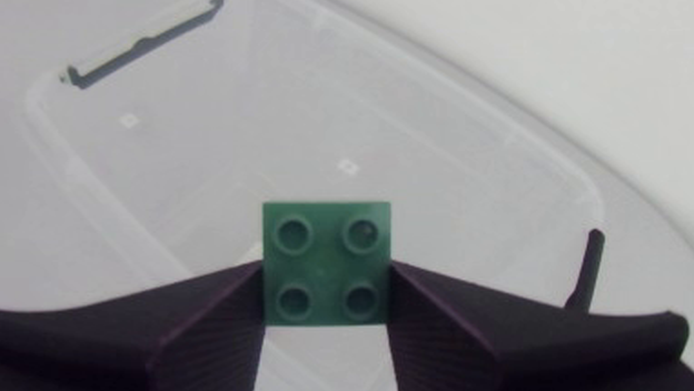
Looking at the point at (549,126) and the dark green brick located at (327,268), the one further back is the point at (549,126).
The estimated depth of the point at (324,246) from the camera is 100 millimeters.
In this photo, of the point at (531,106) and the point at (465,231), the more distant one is the point at (531,106).
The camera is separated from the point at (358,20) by 578 millimeters.
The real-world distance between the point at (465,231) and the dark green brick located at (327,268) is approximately 205 millimeters.
